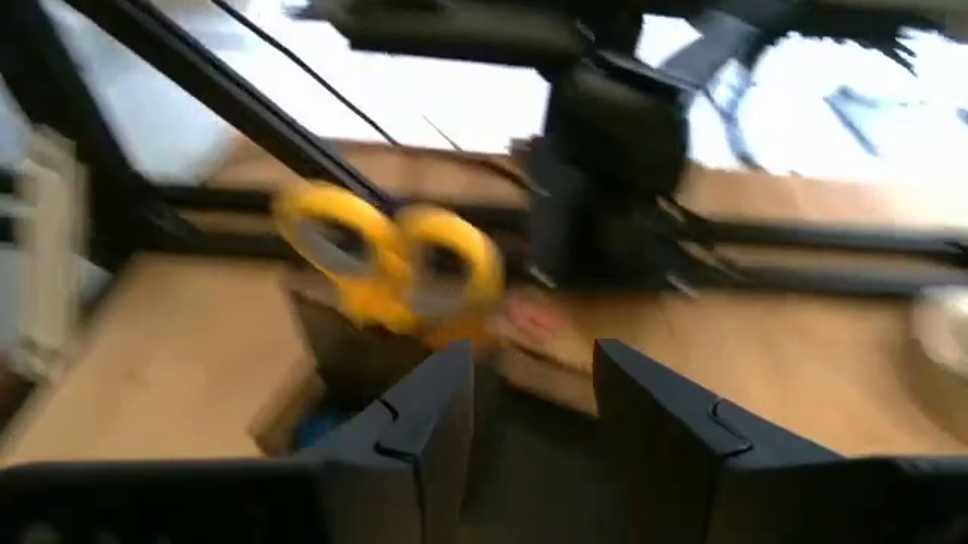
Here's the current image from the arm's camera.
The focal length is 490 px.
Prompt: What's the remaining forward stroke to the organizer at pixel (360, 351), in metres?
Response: about 0.127 metres

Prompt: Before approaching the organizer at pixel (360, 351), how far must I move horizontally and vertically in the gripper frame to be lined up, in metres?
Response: left 0.080 metres, down 0.071 metres

